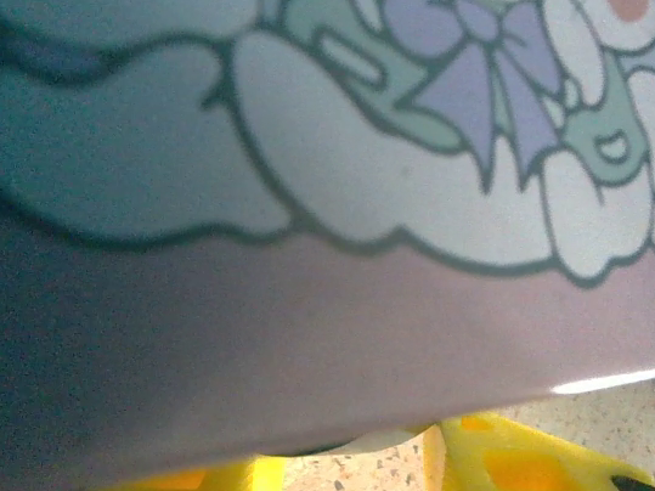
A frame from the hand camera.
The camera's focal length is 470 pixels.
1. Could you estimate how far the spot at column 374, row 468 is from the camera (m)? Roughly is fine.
0.12 m
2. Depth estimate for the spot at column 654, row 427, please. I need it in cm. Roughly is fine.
20 cm
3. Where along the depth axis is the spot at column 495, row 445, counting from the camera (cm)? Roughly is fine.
7 cm
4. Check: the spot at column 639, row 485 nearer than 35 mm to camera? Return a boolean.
False
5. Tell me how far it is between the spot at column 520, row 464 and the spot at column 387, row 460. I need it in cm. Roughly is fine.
6 cm
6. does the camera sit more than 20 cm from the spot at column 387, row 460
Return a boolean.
False
